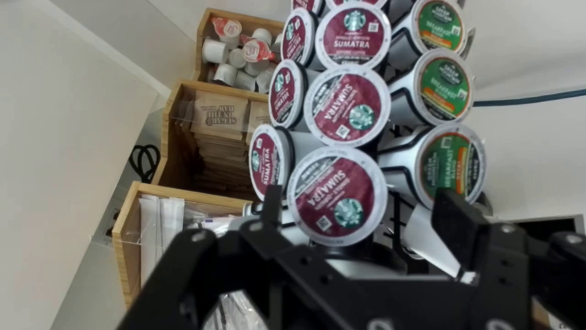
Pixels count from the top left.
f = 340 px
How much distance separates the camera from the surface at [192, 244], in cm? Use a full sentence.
The range from the camera to the surface at [192, 244] is 11 centimeters.

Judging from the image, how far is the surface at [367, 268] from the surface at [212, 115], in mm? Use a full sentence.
The surface at [367, 268] and the surface at [212, 115] sit about 278 millimeters from each other.

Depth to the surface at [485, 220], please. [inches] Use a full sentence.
The camera is separated from the surface at [485, 220] by 5 inches.

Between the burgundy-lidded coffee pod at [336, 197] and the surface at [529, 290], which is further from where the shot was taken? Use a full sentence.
Given the surface at [529, 290] and the burgundy-lidded coffee pod at [336, 197], the farther one from the lens is the burgundy-lidded coffee pod at [336, 197].

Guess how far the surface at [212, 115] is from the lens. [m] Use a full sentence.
Seen from the camera, the surface at [212, 115] lies at a depth of 0.40 meters.

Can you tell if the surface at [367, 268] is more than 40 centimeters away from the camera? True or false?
false

